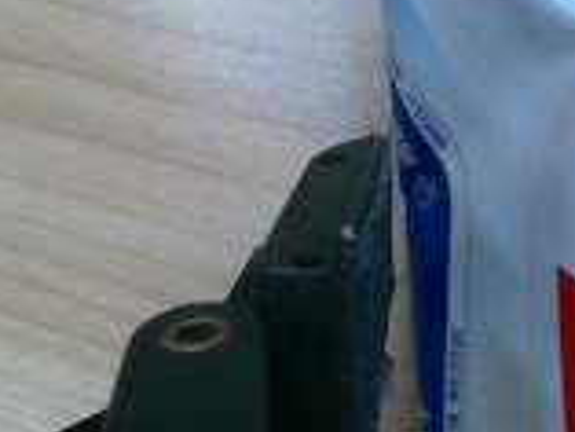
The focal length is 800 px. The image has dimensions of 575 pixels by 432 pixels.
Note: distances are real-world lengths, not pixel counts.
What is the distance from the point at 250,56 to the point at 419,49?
5.6 cm

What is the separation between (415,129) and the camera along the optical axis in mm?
85

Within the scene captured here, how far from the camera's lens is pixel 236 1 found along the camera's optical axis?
0.14 m

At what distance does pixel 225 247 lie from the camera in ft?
0.41

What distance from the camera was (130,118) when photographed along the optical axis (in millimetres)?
133

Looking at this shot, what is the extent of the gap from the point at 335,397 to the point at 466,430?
0.55 inches

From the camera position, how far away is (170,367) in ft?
0.23

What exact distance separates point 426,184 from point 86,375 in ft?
0.21

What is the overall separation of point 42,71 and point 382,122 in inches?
2.14

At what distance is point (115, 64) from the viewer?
136 millimetres

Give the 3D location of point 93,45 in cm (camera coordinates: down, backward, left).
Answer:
(-2.8, -13.7, 3.0)

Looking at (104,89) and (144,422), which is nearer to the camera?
(144,422)

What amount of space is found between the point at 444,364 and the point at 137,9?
0.277ft

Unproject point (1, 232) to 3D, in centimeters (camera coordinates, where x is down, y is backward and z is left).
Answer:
(0.2, -13.1, 4.1)

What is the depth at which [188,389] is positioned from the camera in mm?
66

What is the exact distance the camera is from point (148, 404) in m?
0.07

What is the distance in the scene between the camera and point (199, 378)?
67 mm

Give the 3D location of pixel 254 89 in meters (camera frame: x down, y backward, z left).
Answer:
(-0.020, -0.131, 0.005)

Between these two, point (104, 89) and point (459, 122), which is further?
point (104, 89)

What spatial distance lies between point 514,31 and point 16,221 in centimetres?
8.5
